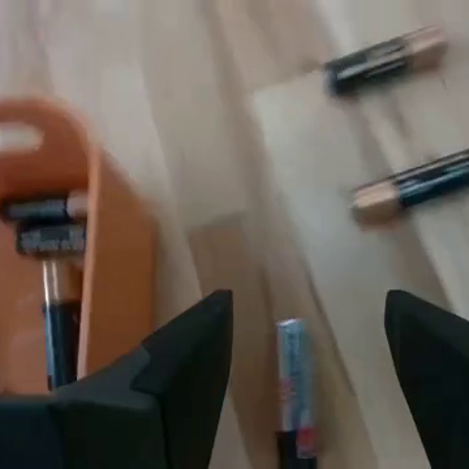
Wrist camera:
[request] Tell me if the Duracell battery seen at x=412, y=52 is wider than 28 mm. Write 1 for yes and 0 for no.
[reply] 0
